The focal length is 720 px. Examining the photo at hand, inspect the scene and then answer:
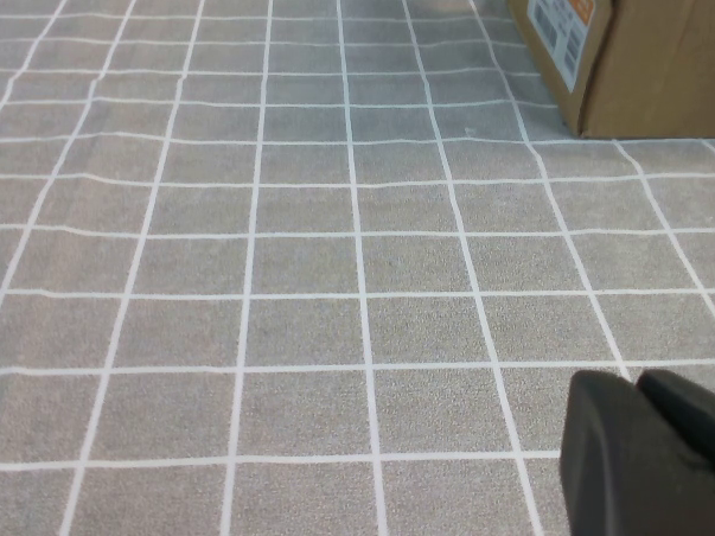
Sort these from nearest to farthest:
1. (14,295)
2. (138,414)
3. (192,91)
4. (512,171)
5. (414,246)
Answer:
(138,414) < (14,295) < (414,246) < (512,171) < (192,91)

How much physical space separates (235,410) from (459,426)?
79 millimetres

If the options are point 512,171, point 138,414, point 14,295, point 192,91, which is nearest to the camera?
point 138,414

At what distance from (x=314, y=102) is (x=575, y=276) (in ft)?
0.609

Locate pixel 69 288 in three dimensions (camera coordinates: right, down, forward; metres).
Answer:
(-0.119, 0.009, 0.297)

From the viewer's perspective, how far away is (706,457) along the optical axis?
0.278 ft

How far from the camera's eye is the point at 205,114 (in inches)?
15.81

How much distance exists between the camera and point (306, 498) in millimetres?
230

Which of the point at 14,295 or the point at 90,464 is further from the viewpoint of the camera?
the point at 14,295

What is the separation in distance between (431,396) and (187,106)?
0.235 meters

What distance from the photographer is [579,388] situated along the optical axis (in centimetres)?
10.7

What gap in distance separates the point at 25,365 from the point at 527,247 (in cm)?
21.3

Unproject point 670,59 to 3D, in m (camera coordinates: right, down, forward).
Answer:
(0.155, -0.103, 0.363)

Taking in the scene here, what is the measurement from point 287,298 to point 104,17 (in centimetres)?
30.0

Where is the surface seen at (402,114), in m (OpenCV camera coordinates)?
(0.025, -0.087, 0.408)

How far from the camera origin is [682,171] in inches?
14.75

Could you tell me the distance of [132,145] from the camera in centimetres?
37.6

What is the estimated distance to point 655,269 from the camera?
31.8 centimetres

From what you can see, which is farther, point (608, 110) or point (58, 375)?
point (608, 110)

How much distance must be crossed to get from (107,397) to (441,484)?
0.121 meters

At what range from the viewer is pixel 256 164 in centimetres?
36.8

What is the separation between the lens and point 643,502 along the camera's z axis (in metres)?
0.074

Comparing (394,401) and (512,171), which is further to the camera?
(512,171)
